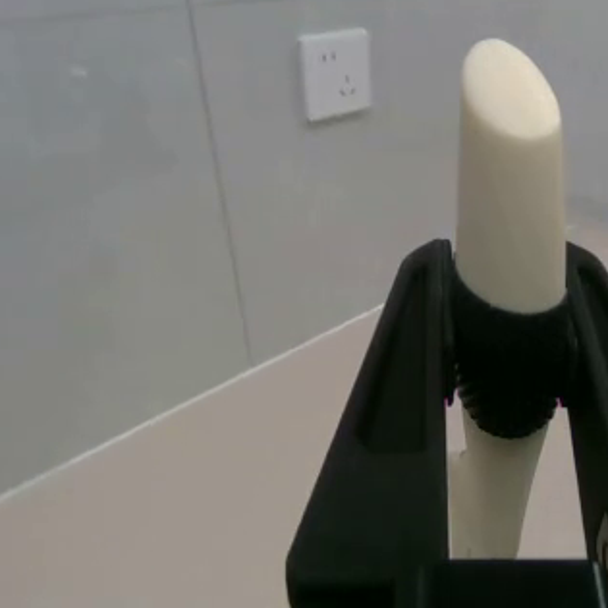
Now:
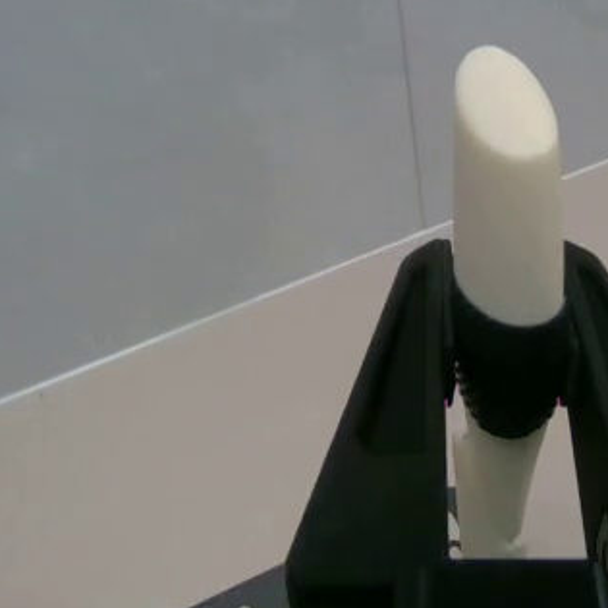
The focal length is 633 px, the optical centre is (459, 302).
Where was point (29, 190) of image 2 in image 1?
out of view
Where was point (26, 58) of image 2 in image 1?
out of view
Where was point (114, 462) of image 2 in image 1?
out of view
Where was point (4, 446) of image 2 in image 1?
out of view
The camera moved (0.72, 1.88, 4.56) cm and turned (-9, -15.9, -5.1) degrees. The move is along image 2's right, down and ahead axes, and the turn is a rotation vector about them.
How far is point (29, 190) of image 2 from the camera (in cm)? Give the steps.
Match in image 1: out of view, so can't triangulate
Estimated depth ≈ 35.9 cm
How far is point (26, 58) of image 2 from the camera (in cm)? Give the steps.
Match in image 1: out of view, so can't triangulate
Estimated depth ≈ 32.3 cm
